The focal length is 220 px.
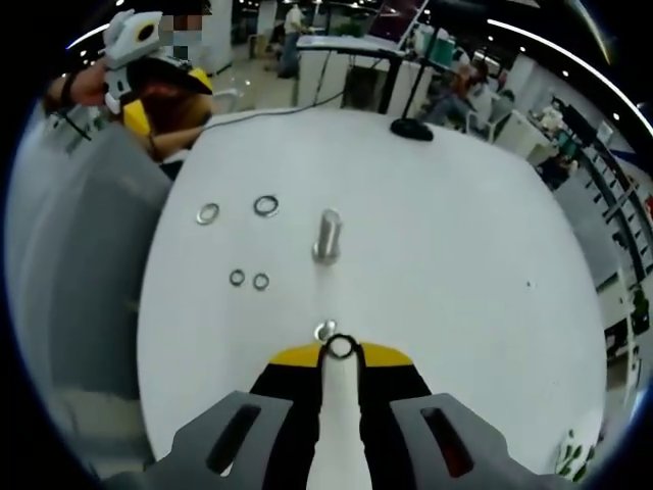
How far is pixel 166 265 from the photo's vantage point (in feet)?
0.688

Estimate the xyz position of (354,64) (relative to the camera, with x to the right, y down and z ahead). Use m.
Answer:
(0.192, -1.713, 1.459)

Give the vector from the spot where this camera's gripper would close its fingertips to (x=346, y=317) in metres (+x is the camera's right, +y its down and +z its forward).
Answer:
(0.009, 0.008, 0.088)

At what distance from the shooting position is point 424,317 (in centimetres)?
22.2

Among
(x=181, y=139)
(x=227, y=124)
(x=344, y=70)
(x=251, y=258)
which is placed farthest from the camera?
(x=344, y=70)

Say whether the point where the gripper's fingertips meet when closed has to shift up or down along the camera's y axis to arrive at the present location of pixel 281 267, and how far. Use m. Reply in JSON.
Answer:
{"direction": "up", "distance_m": 0.042}

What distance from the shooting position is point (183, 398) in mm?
140

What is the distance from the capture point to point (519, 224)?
349mm

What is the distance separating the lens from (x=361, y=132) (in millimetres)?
404

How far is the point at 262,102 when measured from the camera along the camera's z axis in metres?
2.011

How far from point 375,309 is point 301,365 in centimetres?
15.3

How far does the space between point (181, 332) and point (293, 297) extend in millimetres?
134

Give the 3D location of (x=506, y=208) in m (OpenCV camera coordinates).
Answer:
(0.385, -0.091, 0.363)

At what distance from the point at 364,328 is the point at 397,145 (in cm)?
36.3

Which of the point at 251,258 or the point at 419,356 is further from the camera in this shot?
the point at 251,258

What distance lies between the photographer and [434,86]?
162.9 cm

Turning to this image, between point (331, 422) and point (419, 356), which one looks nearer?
point (331, 422)

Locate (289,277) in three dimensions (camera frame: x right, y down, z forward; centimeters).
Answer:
(-4.8, 3.0, 22.8)

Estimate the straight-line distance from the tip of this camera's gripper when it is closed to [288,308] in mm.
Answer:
98

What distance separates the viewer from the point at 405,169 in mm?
355

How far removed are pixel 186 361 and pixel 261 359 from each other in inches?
3.37

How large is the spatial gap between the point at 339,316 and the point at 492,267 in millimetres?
254

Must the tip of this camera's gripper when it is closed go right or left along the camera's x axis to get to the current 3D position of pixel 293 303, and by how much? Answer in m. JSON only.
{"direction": "left", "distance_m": 0.045}

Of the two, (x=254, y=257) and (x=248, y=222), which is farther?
(x=248, y=222)

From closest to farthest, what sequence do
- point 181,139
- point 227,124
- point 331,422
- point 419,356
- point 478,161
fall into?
1. point 331,422
2. point 419,356
3. point 227,124
4. point 478,161
5. point 181,139

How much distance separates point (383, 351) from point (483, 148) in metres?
0.717

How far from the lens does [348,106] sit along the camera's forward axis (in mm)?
2008
